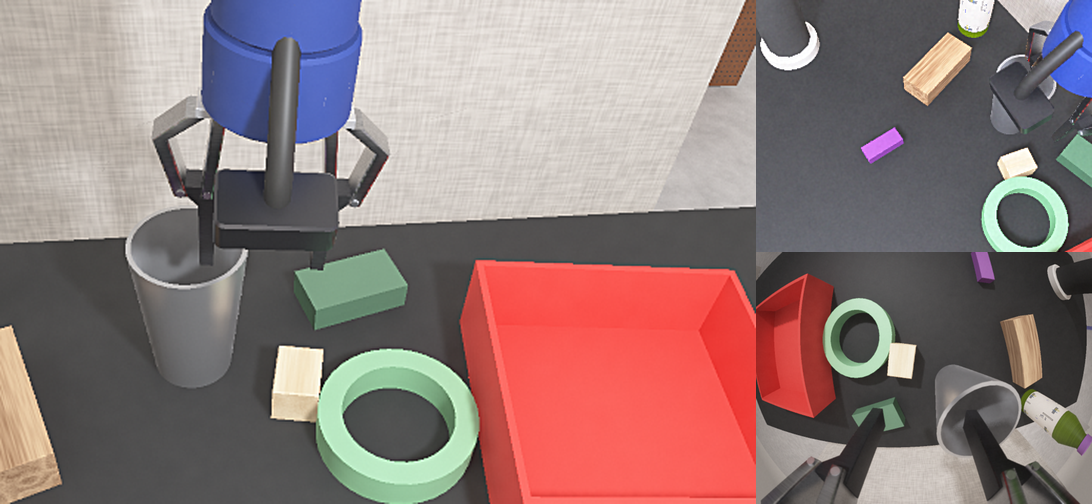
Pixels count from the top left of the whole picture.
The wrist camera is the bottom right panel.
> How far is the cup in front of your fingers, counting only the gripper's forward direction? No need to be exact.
~55 millimeters
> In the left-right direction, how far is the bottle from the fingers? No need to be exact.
right 199 millimeters
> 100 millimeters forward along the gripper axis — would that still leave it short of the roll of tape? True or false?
false
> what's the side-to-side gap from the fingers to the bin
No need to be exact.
left 278 millimeters
